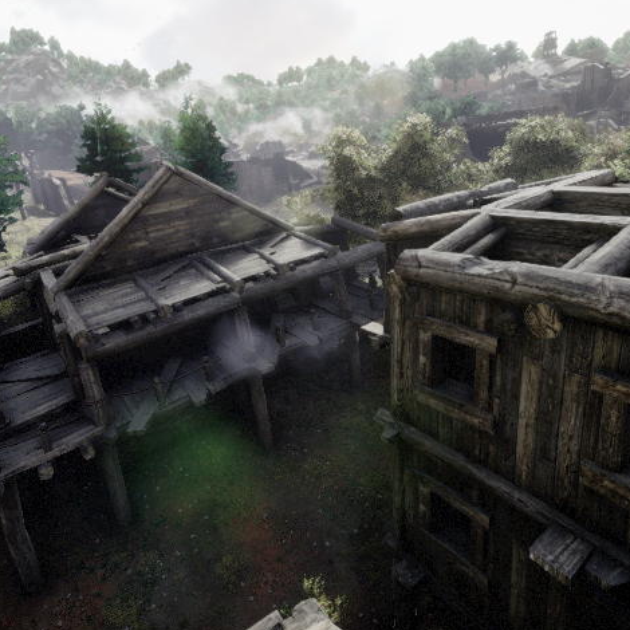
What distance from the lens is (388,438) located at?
24.3 feet

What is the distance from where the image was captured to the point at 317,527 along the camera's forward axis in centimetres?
1238

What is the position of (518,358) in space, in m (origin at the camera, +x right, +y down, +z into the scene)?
(2.45, 0.49, 5.59)

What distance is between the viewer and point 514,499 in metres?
6.12

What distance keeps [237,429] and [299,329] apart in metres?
4.10

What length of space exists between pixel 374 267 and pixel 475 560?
70.8ft

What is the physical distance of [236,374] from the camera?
1311 centimetres

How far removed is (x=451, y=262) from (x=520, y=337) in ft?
4.12

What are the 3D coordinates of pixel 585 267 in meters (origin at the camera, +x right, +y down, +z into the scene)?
(3.19, -0.60, 5.42)

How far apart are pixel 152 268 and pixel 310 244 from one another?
572 cm

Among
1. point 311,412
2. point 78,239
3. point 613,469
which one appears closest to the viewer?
point 613,469

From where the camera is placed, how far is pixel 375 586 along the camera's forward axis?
37.1 ft

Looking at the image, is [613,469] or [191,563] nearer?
[613,469]

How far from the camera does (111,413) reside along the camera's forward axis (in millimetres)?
11684

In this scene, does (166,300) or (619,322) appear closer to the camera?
(619,322)

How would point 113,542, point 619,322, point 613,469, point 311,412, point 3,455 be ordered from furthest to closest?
1. point 311,412
2. point 113,542
3. point 3,455
4. point 613,469
5. point 619,322

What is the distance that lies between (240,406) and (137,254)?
661 cm

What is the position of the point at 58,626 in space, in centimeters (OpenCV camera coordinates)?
(-600, 717, 1021)

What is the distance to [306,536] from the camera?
12199 millimetres

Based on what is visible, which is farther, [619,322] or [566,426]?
[566,426]

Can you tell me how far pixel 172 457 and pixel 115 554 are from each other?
3105 mm

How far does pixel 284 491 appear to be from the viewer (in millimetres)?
13111

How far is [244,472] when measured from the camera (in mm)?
13794
